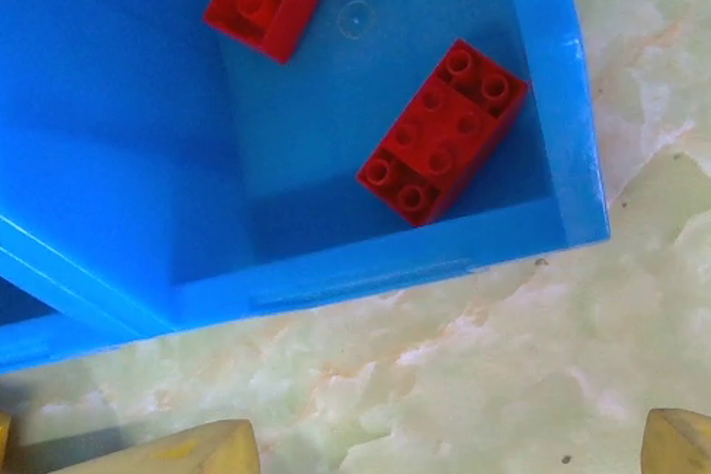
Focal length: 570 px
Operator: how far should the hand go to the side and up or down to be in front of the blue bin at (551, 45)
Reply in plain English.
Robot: Go 1.9 cm right and 5.7 cm up.
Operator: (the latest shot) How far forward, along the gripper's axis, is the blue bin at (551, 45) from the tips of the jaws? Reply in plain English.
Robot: The blue bin at (551, 45) is 4.1 cm ahead.
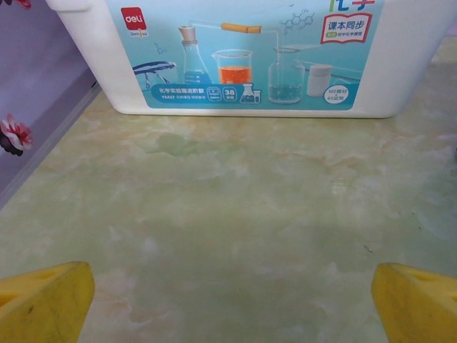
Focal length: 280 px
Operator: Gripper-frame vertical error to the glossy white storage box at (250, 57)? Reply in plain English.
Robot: Estimate: 4.4 cm up.
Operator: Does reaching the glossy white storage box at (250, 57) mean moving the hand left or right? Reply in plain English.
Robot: I'd say right.
